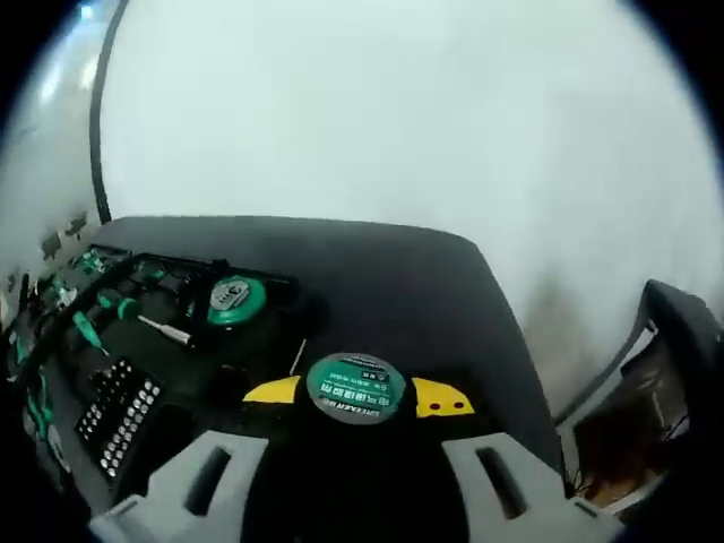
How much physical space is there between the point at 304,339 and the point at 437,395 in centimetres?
10.5

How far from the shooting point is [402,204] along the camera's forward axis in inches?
15.05

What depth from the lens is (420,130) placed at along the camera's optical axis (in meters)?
0.313

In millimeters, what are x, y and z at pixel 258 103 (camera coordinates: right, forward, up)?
(-181, 323, 300)

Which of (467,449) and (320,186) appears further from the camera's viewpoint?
(320,186)

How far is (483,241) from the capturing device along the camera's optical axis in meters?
0.384

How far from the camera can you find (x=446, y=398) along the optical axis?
0.084 metres

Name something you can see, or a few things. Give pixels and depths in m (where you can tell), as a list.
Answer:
- round green tape measure (356, 387): 0.089 m
- counter (385, 272): 0.257 m
- toolbox (125, 351)

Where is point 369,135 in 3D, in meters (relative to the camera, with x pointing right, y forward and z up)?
(0.015, 0.332, 0.213)

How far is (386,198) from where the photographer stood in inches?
15.07

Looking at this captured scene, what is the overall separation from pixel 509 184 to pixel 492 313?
0.250m

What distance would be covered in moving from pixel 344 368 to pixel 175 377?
105 mm

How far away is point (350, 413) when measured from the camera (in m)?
0.076

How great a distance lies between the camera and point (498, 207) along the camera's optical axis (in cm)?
34.6

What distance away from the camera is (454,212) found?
370mm

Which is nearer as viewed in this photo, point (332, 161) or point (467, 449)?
point (467, 449)

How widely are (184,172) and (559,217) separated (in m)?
0.794

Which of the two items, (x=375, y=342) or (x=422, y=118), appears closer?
(x=375, y=342)
